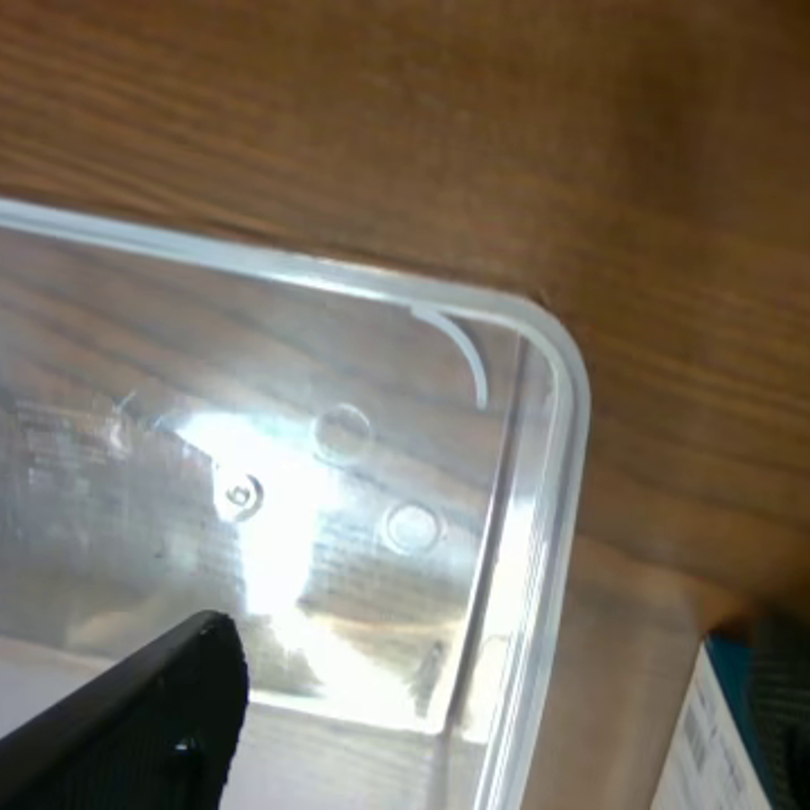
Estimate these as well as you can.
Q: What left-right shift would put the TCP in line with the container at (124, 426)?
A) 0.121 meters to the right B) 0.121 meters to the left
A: B) 0.121 meters to the left
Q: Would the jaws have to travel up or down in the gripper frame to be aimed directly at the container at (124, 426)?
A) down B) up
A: A) down
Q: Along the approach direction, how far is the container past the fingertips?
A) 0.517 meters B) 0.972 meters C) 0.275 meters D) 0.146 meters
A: D) 0.146 meters
